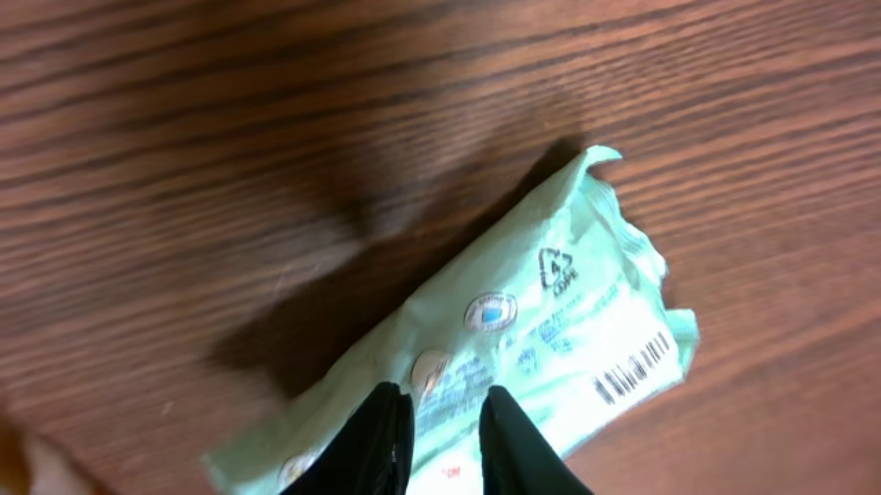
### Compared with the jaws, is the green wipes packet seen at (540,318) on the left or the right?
Right

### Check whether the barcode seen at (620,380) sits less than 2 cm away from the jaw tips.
No

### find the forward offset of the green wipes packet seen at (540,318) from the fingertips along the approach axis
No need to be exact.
1 cm

